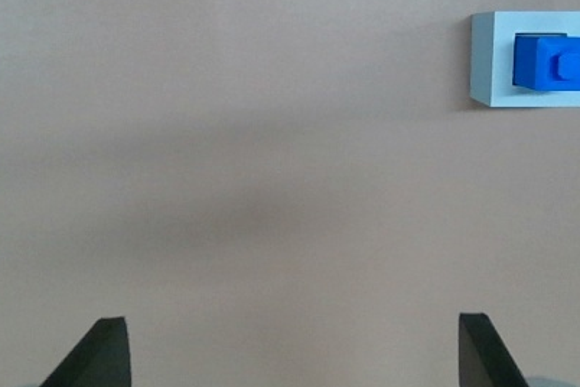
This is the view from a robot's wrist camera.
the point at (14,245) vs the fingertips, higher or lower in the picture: higher
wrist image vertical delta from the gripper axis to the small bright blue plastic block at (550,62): up 6.1cm
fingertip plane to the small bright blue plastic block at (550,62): 34.2cm
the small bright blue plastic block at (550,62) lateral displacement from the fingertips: right 19.7cm
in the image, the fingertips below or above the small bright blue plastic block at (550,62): below
